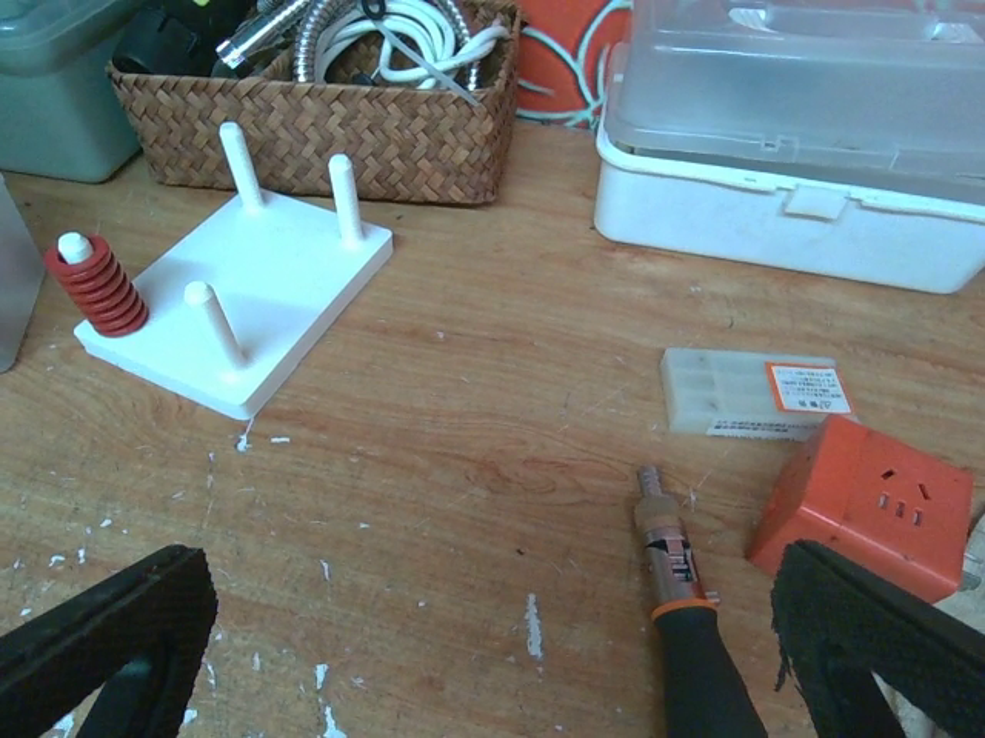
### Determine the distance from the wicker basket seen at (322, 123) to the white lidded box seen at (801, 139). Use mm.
294 millimeters.

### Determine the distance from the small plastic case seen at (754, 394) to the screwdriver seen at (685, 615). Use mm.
134 millimeters.

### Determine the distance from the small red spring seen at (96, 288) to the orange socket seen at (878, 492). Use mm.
376 millimeters.

